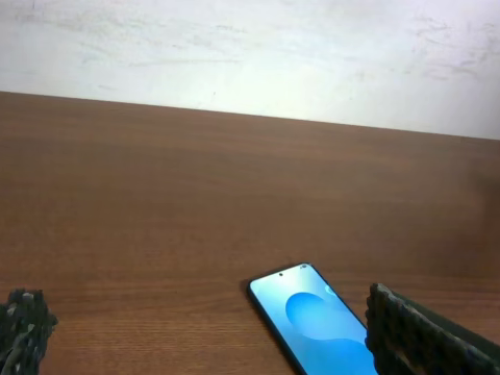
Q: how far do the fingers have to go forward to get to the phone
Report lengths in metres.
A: Approx. 0.128 meters.
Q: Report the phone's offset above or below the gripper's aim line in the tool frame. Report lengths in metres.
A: 0.155 meters down.
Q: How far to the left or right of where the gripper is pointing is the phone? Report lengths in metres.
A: 0.089 meters to the right.
